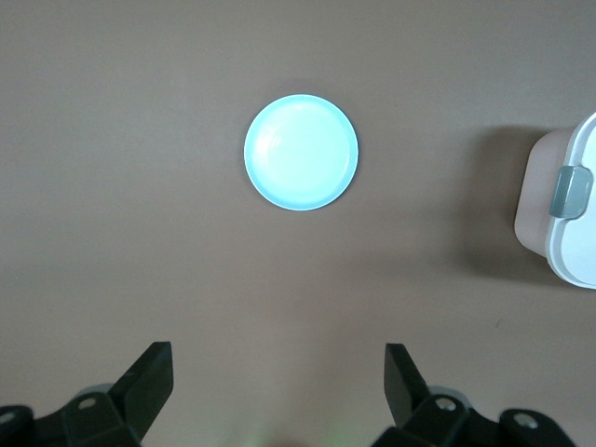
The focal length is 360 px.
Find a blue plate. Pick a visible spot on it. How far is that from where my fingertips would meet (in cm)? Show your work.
Where the fingertips would meet: at (278, 364), depth ≈ 16.4 cm
Blue plate: at (301, 144), depth ≈ 59.1 cm
Ahead = object depth − fingertip depth = 59.1 − 16.4 = 42.7 cm
Right of the fingertips ≈ 1.1 cm
Down from the fingertips ≈ -19.8 cm
Total distance = √(ahead² + right² + down²) = √(42.7² + 1.1² + (-19.8)²) = 47.1 cm
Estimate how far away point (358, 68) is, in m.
0.577
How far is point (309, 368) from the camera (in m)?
0.665
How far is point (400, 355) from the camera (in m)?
0.138
